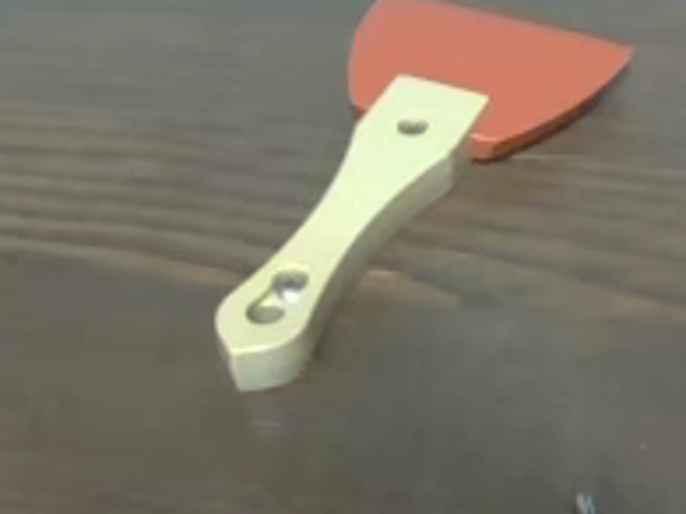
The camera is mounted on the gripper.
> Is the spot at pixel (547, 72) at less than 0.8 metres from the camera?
yes
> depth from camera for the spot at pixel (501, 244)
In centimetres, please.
Around 34.4 centimetres.
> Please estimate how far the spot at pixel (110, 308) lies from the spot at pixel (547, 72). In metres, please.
That's roughly 0.163 metres.
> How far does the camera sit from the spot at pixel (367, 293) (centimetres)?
33.3 centimetres or so.
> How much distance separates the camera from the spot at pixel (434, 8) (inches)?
About 16.2 inches.
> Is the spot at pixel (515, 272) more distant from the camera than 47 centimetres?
no
